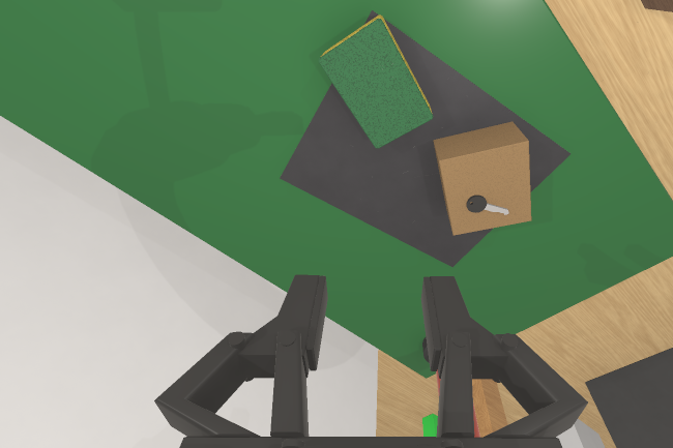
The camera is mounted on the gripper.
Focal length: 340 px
Query: fingertips—the sponge at <376, 83> distance?
[a] 25.4 centimetres [b] 3.7 centimetres [c] 7.0 centimetres [d] 13.3 centimetres
Result: [a]
Query: fingertips—the key at <483, 205> distance?
[a] 28.2 centimetres [b] 43.9 centimetres
Result: [a]
Query: fingertips—the box at <486, 175> distance?
[a] 27.2 centimetres [b] 15.5 centimetres
Result: [a]
Query: fingertips—the surface at <371, 196> distance?
[a] 57.9 centimetres [b] 103.3 centimetres [c] 18.2 centimetres [d] 32.5 centimetres
Result: [d]
Query: fingertips—the surface at <264, 170> distance?
[a] 34.7 centimetres [b] 72.2 centimetres
Result: [a]
Query: fingertips—the surface at <413, 170> distance?
[a] 21.3 centimetres [b] 31.1 centimetres
Result: [b]
